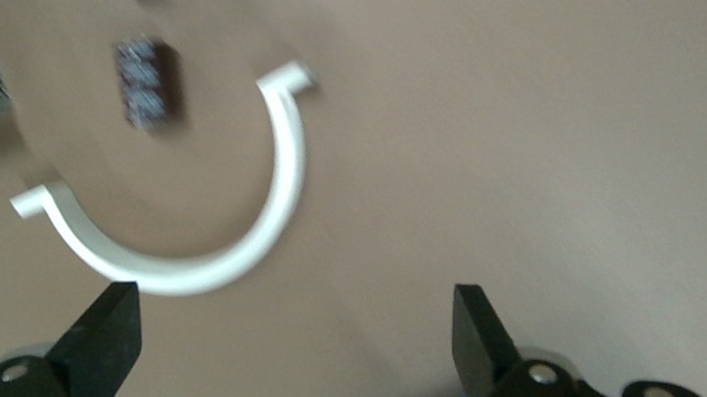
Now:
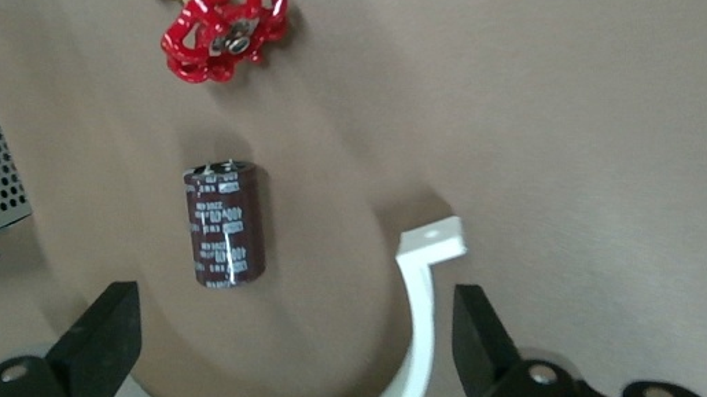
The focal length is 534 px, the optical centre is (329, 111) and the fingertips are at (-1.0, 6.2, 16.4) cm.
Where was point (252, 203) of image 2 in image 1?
[165, 69]
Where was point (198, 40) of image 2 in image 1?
out of view
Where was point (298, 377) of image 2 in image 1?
[207, 205]
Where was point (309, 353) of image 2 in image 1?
[214, 186]
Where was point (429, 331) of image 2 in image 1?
[290, 145]
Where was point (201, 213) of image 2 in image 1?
[126, 72]
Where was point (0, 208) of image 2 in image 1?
out of view
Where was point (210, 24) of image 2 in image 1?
out of view
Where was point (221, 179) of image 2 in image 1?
[141, 48]
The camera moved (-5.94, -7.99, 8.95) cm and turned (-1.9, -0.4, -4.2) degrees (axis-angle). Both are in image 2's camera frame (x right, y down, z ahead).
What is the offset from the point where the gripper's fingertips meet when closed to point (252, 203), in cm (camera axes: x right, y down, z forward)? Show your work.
Same point in image 1: (165, 69)
Lens distortion: small
Corrected for the turn = (165, 69) rotated by (1.9, 0.4, 4.2) degrees = (173, 39)
Disparity in y = 39 - 203 = -164 px
Pixels from centre = 39 - 111 = -72 px
Depth = (focal length · move down - pixels from centre · move ahead) / disparity = (534 · (-7.99) - (-72) · 8.95) / (-164) = (-4266.66 - (-644.4)) / (-164) = -3622.26 / (-164) = 22.1 cm
Right of the camera = (x - centre x) · depth / focal length = (252 - 329) · 22.1 / 534 = -3.2 cm
Down from the camera = (y - centre y) · depth / focal length = (203 - 111) · 22.1 / 534 = 3.8 cm
Offset = (right, down, depth) - fingertips = (-3.2, 3.8, 22.1) - (-1.0, 6.2, 16.4) = (-2.2, -2.4, 5.7) cm
Between the fingers? no
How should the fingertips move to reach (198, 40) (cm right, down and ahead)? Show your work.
Same point in image 1: out of view, so can't triangulate
Depth ≈ 18.5 cm
Right of the camera = (x - centre x) · depth / focal length = (198 - 329) · 18.5 / 534 = -4.5 cm
Down from the camera = (y - centre y) · depth / focal length = (40 - 111) · 18.5 / 534 = -2.5 cm
Offset = (right, down, depth) - fingertips = (-4.5, -2.5, 18.5) - (-1.0, 6.2, 16.4) = (-3.5, -8.7, 2.1) cm
Between the fingers? no
